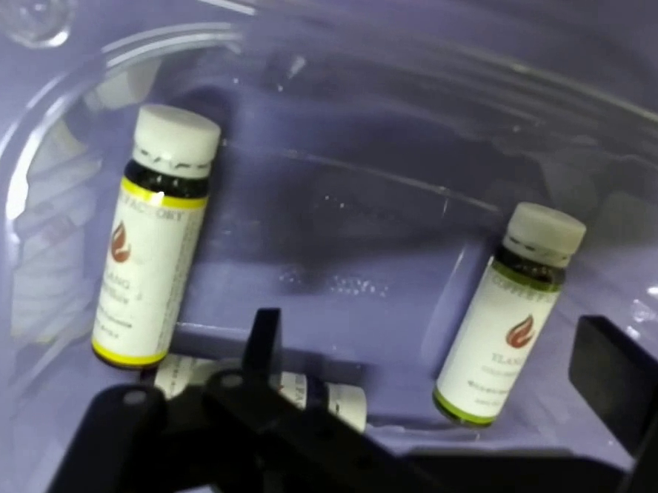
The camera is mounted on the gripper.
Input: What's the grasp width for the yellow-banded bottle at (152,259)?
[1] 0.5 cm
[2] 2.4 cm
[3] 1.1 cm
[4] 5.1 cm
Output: 2
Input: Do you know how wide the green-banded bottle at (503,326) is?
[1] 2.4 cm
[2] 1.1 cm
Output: 1
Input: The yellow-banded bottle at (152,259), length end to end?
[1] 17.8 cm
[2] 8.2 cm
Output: 2
